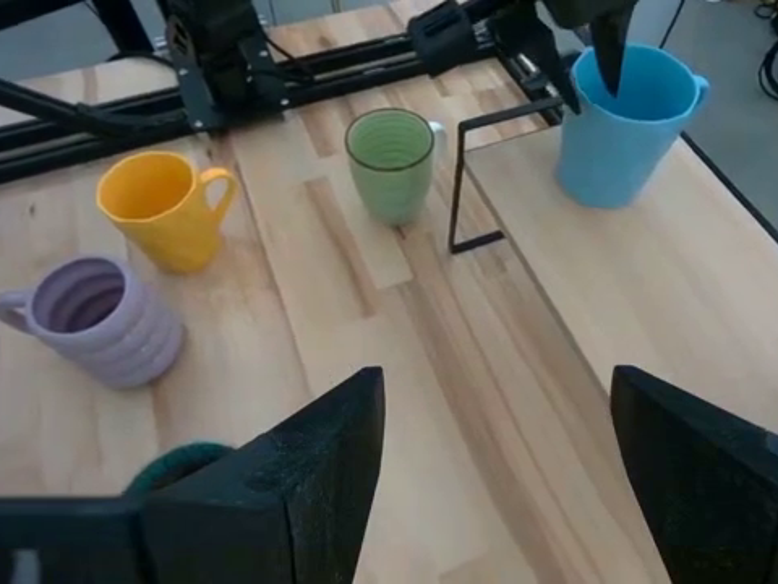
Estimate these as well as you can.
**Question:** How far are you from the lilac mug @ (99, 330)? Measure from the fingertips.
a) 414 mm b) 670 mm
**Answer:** a

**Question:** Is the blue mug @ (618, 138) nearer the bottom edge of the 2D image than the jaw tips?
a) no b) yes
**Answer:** a

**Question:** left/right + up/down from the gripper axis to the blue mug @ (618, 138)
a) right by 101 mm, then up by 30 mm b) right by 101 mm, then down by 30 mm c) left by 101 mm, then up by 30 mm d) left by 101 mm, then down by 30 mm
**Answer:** a

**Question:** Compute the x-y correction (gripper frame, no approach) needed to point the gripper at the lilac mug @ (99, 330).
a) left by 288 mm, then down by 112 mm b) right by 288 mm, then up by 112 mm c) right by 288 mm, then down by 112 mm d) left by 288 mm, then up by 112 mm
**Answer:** a

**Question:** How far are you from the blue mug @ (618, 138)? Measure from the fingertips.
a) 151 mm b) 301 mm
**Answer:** b

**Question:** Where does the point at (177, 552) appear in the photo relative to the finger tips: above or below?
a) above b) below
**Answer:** b

